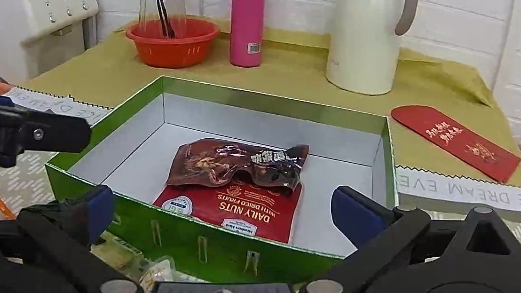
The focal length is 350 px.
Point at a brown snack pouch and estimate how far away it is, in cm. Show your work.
Location: (236, 164)
Opposite edges: (172, 161), (303, 166)
Span in the image = √((303 - 172)² + (166 - 161)²) = 131 px
Actual span ≈ 14.0 cm
Distance from the camera = focal length · actual span / span in the image = 350 · 14.0 / 131 = 37.4 cm
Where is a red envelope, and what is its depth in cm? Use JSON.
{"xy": [457, 143], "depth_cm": 43.1}
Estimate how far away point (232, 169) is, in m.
0.344
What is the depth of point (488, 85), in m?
0.597
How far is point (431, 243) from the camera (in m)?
0.073
